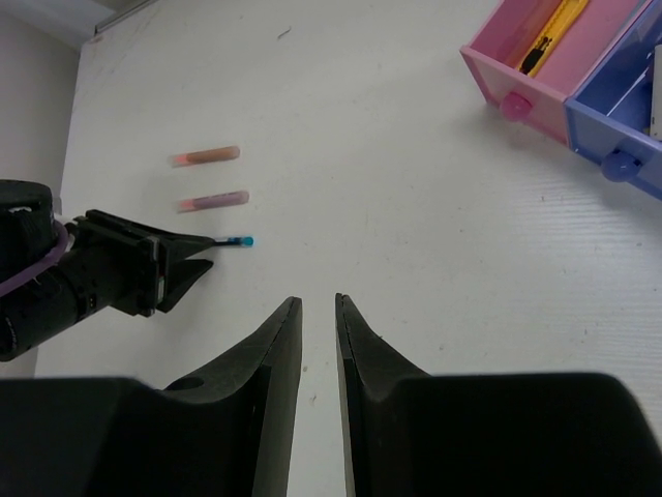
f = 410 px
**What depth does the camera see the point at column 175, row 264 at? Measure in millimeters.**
Estimated at 424 mm.

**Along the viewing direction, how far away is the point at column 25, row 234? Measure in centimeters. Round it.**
Its depth is about 26 cm.

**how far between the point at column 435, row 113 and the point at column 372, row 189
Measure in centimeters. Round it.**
My estimate is 8 cm.

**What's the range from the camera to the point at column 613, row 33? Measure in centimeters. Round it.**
Depth: 27 cm.

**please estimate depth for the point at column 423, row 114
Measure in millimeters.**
I'd estimate 344 mm.

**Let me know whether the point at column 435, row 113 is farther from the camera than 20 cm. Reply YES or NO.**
YES

